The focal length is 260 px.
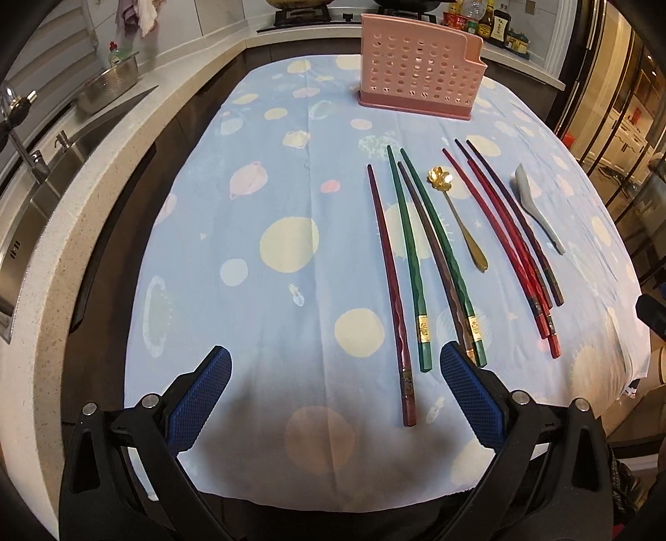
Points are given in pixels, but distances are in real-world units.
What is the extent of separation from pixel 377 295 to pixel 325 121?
0.247 metres

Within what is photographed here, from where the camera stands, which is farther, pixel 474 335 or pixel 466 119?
pixel 466 119

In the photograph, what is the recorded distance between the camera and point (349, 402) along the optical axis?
15.1 centimetres

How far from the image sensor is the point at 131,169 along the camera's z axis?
0.246m

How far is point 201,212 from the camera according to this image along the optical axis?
23.0 cm

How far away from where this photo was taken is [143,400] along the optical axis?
2.38 inches

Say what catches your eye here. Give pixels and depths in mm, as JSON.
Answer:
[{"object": "gold spoon", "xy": [458, 217], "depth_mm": 222}]

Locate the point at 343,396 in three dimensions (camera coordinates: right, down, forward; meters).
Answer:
(0.006, 0.082, 0.153)

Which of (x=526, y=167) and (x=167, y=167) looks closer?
(x=526, y=167)

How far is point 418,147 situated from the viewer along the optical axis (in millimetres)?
272

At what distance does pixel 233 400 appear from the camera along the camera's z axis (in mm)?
150

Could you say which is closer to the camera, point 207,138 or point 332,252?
point 332,252

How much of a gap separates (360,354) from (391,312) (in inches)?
1.49

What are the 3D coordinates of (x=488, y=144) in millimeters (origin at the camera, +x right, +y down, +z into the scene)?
(223, -181, 287)

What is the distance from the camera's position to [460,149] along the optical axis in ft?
0.901

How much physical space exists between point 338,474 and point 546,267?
0.838ft

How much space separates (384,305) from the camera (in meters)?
0.182

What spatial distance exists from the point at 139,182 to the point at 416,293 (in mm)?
377
